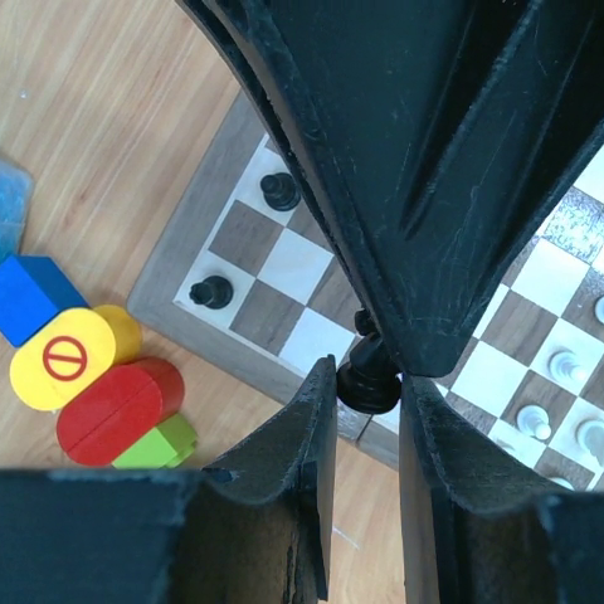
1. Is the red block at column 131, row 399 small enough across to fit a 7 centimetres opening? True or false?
true
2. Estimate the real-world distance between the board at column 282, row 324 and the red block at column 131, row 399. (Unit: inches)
3.5 inches
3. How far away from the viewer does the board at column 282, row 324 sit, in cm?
28.6 centimetres
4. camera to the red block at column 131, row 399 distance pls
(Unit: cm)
28.3 centimetres
